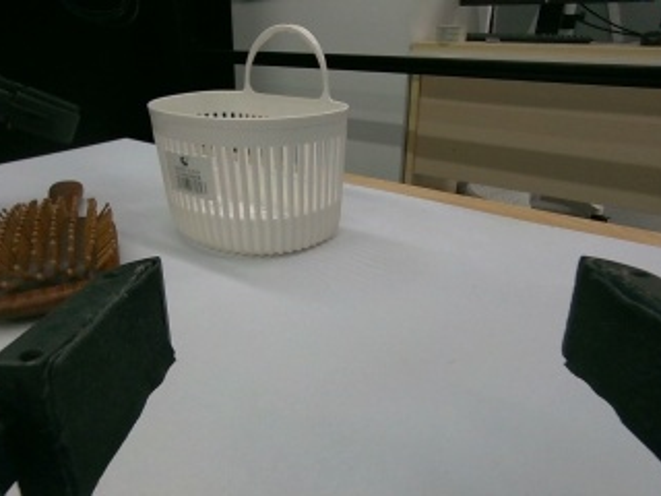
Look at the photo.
Q: For this image, determine the depth of the point at (3, 158).
A: Approx. 127cm.
Q: Could you estimate how far the point at (69, 404) is from the camera?
A: Approx. 6cm.
Q: The point at (418, 389): how much farther than the point at (246, 459)?
A: Approx. 4cm.
Q: Say which is more distant from the camera: the point at (583, 127) or the point at (201, 453).
A: The point at (583, 127).
Q: If I'm looking through this camera, how far away is the point at (577, 120)?
A: Approx. 124cm.
